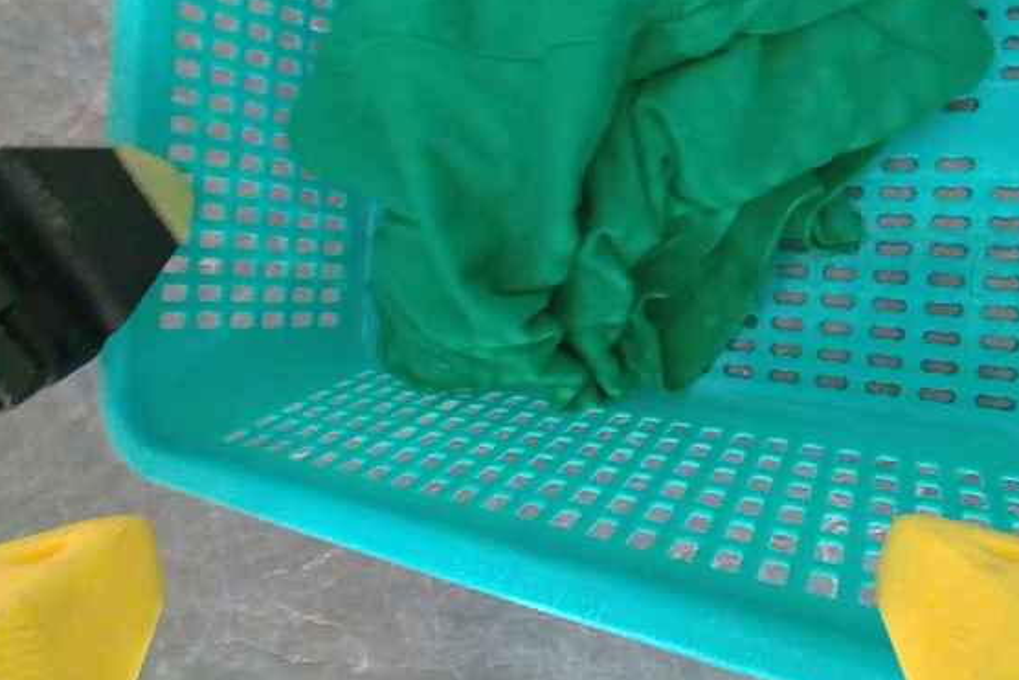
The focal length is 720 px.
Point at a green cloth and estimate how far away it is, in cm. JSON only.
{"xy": [705, 8], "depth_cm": 20.1}
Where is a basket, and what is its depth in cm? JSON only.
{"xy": [906, 375], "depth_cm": 22.1}
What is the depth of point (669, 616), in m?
0.148
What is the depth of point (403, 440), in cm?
22.5
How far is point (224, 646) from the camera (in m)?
0.378
